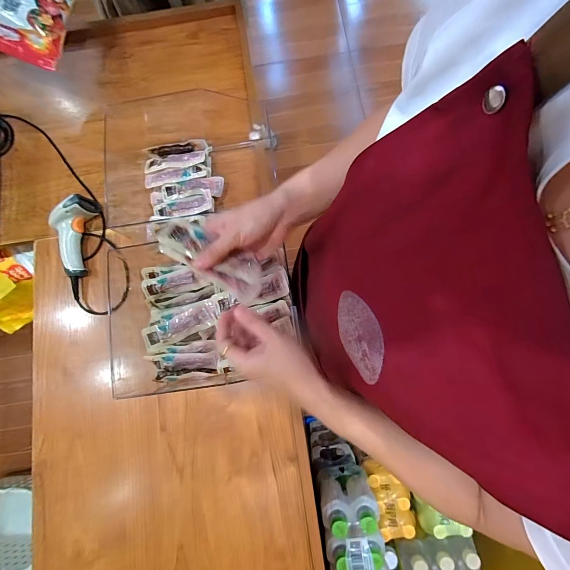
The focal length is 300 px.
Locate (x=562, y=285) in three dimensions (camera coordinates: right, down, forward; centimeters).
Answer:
(12.2, 0.0, 13.2)

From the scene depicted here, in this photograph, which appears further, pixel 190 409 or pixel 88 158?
pixel 88 158

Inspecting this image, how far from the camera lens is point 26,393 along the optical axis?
4.268ft

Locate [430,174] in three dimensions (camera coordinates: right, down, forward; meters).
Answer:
(0.086, -0.066, 0.180)

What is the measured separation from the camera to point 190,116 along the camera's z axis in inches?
24.46

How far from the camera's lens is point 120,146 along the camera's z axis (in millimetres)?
631

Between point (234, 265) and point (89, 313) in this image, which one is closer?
point (234, 265)

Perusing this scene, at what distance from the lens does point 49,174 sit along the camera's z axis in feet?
2.101

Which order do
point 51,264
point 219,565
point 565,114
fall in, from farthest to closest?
point 51,264
point 219,565
point 565,114

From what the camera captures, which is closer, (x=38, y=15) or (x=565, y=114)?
(x=565, y=114)

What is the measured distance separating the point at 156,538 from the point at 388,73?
6.454 feet

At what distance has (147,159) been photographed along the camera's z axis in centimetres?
59.8

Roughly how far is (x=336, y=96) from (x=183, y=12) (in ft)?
3.252

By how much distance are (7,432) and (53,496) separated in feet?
3.485

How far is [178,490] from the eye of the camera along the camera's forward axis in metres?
0.520

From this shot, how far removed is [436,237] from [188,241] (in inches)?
10.15

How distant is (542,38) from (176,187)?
0.545 metres

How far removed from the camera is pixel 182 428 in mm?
543

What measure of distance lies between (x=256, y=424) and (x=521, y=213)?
511 millimetres

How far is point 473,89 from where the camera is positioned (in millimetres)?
154

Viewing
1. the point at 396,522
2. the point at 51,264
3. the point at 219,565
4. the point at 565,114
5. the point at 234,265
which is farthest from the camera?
the point at 396,522

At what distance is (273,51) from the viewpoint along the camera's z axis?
5.059 feet

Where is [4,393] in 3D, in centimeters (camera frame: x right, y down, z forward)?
(-118.5, 45.7, 127.7)
